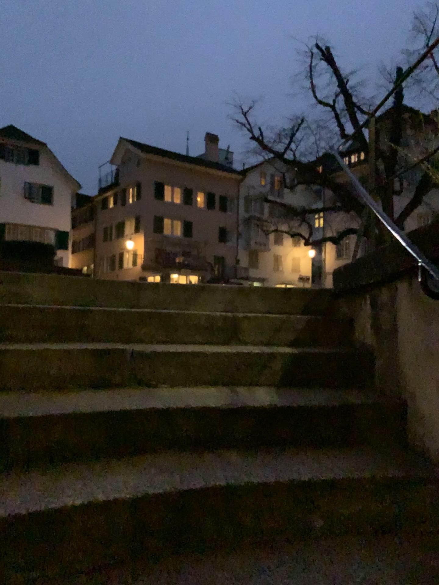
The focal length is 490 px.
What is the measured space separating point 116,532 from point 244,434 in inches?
24.4

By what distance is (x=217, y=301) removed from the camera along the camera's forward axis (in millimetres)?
2758

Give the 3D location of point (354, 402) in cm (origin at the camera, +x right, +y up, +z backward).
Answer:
(55, -47, -197)

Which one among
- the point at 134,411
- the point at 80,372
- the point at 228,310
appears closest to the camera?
the point at 134,411

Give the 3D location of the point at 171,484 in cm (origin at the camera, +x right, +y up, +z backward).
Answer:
(-13, -57, -140)

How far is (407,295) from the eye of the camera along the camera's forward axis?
192 centimetres

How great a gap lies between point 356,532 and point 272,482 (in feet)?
0.95

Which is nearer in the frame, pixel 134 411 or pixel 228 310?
pixel 134 411

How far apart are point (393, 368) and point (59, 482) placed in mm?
1356

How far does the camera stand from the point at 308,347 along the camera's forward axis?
2422 millimetres

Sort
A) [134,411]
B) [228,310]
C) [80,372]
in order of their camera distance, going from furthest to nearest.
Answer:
[228,310], [80,372], [134,411]

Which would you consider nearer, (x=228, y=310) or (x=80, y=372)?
(x=80, y=372)

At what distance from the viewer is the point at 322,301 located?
113 inches

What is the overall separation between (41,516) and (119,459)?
0.45m

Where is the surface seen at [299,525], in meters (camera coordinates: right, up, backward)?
(0.24, -0.72, -1.47)

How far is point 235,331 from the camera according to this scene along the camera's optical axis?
2.48m

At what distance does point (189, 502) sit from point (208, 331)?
112 centimetres

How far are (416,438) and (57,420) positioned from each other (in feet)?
4.20

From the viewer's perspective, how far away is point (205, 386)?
78.9 inches

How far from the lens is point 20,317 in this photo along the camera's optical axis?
2068 millimetres

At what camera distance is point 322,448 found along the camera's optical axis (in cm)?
183

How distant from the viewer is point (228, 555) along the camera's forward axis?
1.38 m
